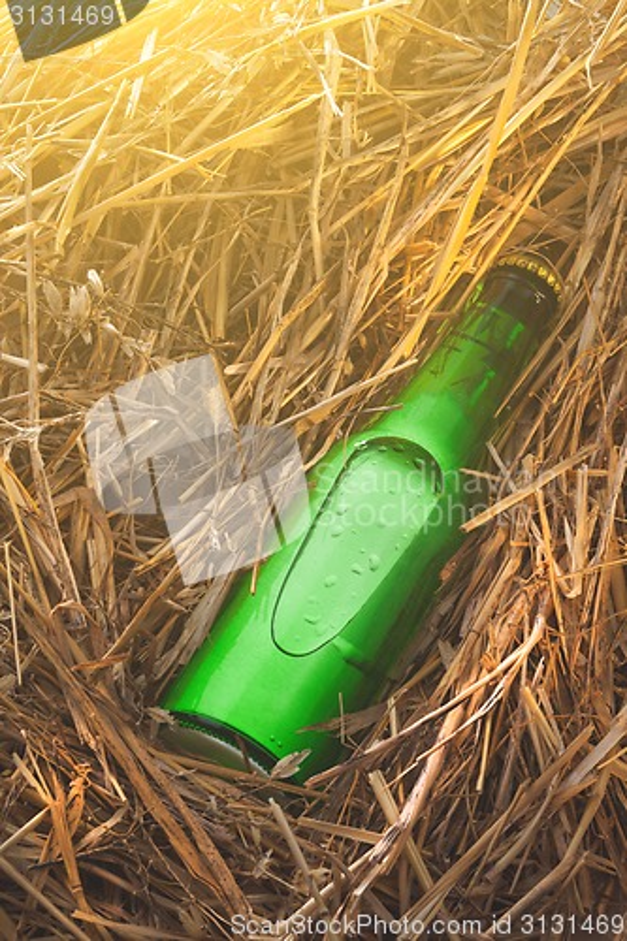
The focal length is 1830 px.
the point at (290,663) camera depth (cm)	76
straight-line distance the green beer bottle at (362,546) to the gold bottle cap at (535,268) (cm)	14
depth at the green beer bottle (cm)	78
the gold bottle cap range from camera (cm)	80
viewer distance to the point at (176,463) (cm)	78
